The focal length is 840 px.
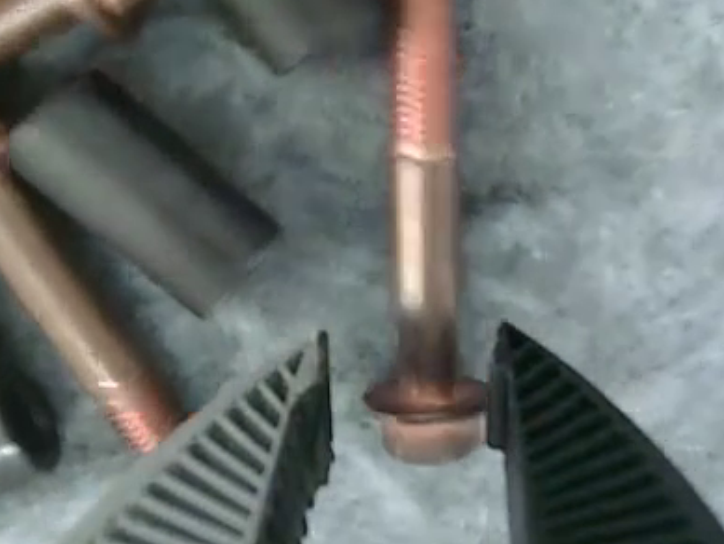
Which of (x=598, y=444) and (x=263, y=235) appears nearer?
(x=598, y=444)

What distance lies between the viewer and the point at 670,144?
12.2 centimetres

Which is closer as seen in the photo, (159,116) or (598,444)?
(598,444)

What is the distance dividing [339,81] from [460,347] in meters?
0.04

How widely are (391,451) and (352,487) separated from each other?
17 millimetres

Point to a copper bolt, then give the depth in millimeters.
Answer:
[423, 187], 121 millimeters

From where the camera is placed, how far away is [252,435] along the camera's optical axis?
106 millimetres

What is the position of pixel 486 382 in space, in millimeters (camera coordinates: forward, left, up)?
(130, -19, -17)

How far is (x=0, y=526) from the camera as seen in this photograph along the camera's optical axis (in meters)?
0.15

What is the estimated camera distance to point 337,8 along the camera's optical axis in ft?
0.37

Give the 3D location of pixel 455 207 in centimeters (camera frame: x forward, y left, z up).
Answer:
(12.3, -1.4, 1.0)

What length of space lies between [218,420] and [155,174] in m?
0.04

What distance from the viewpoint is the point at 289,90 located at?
0.12 meters

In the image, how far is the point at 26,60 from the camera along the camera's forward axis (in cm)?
12.9

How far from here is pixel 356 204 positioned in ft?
0.42

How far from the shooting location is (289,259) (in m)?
0.13

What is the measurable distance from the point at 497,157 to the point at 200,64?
0.150 feet
